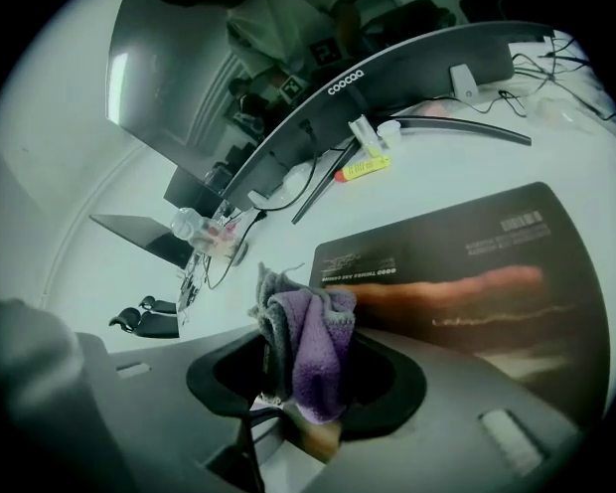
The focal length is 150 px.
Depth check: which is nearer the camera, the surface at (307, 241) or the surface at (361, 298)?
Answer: the surface at (361, 298)
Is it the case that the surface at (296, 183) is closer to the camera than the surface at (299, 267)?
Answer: nope
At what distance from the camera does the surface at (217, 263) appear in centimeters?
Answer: 51.2 cm
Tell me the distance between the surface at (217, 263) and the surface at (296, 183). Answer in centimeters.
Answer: 43.9 cm
